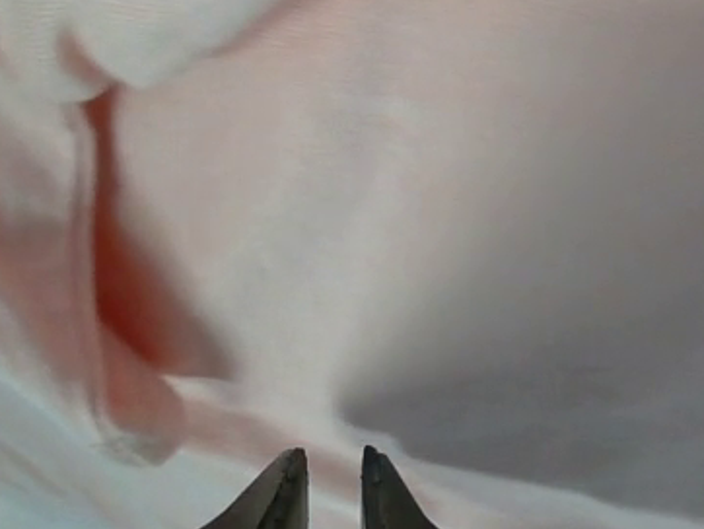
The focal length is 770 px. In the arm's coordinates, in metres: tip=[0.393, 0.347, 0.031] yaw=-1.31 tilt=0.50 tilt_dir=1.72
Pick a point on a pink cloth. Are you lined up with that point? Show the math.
Pink cloth: pixel (566, 207)
Going straight down, the gripper lands at: (357, 432)
Gap right in the image ≈ 0.030 m
Gap up in the image ≈ 0.063 m
Image right, in the arm's axes = (cos(yaw), sin(yaw)) = (cos(-1.31), sin(-1.31)) = (0.258, -0.966)
Image up, in the arm's axes = (-sin(yaw), cos(yaw)) = (0.966, 0.258)
Move = gap right × image right + gap up × image up = 0.030 × (0.258, -0.966) + 0.063 × (0.966, 0.258) = (0.069, -0.013) m
Target = tip + move = (0.393, 0.347) + (0.069, -0.013) = (0.462, 0.334) m
Distance to move = √(0.069² + (-0.013)²) = 0.070 m
Lined up (within 0.02 m)? 0.070 ≥ 0.02, so no
